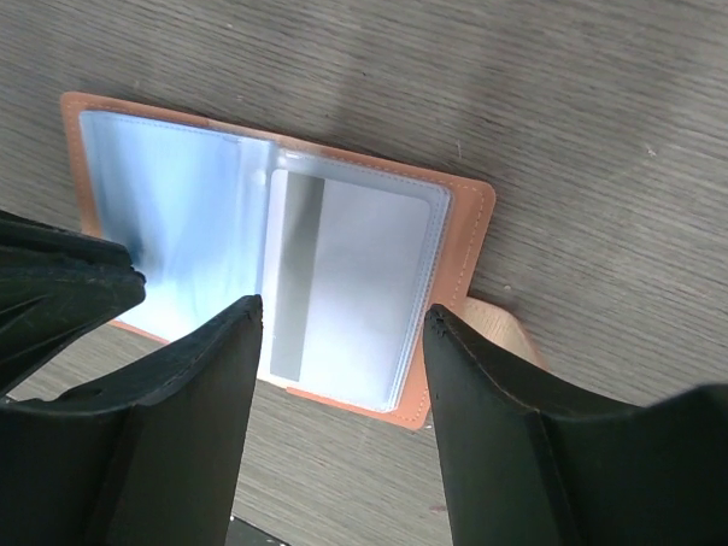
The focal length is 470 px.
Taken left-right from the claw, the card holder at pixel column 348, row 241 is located 3 mm right.
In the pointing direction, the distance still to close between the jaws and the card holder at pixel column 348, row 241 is 28 mm.
